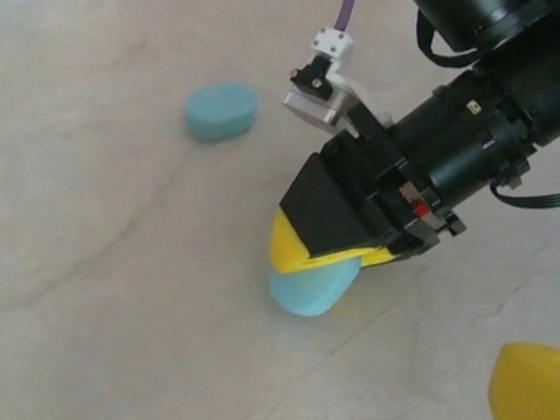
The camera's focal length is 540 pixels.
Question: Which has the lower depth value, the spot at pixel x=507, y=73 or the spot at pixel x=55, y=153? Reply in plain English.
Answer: The spot at pixel x=507, y=73 is nearer the lens.

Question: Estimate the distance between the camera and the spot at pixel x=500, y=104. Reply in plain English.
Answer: I'd say 272mm.

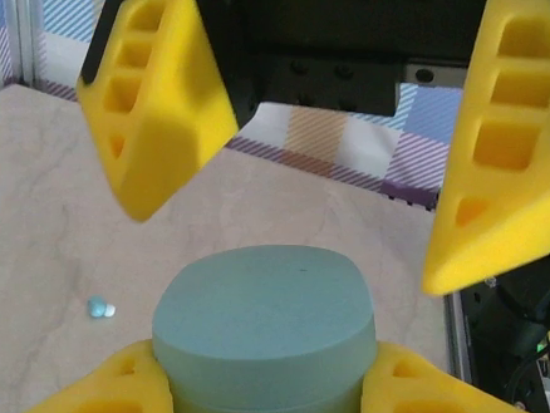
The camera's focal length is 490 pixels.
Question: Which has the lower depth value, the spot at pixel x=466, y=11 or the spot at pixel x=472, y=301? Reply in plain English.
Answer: The spot at pixel x=466, y=11 is nearer the lens.

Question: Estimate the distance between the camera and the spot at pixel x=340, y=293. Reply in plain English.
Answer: I'd say 84mm.

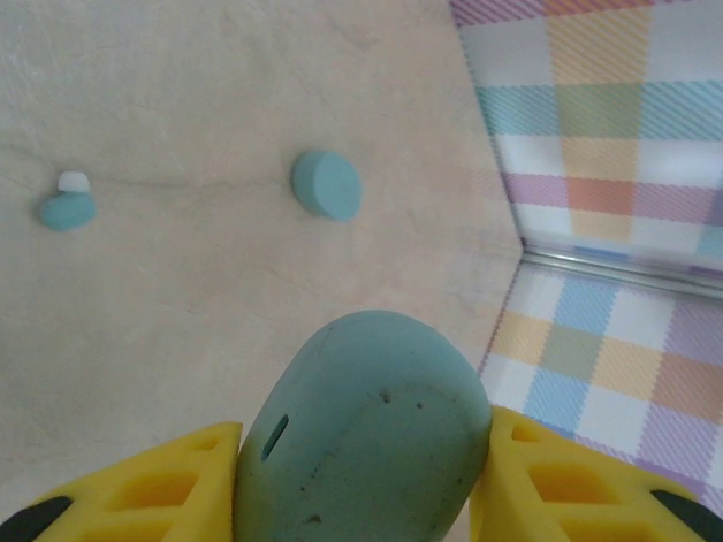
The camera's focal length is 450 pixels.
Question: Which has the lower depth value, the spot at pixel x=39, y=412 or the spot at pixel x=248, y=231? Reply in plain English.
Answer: The spot at pixel x=39, y=412 is nearer the lens.

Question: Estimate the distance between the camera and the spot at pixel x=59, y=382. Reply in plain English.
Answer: I'd say 215mm.

